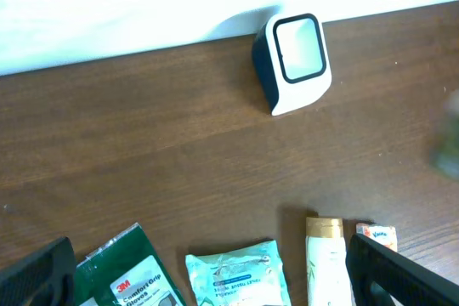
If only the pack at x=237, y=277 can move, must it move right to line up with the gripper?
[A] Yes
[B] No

B

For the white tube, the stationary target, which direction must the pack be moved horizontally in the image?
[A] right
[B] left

A

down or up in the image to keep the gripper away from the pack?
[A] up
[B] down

A

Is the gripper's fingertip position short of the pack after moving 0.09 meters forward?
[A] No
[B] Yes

B

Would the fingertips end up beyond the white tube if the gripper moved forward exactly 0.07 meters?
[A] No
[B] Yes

A

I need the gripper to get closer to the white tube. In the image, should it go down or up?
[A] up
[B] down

B

